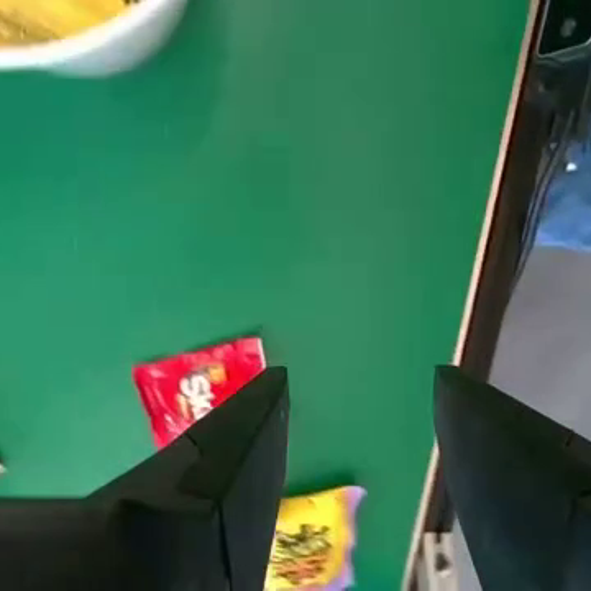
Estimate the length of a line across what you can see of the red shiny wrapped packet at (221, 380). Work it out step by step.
True size ≈ 7.1 cm
Edge pixels: (144, 408), (265, 365)
Apparent size = √((265 - 144)² + (408 - 365)²) = 128 px
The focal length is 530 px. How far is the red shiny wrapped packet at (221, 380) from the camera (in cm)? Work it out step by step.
Depth = focal length · true size / apparent size = 530 · 7.1 / 128 = 29.4 cm
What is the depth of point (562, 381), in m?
1.28
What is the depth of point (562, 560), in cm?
6.1
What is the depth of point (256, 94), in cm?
27.4
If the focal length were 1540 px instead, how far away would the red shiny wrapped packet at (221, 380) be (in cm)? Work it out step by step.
Depth = focal length · true size / apparent size = 1540 · 7.1 / 128 = 85.4 cm
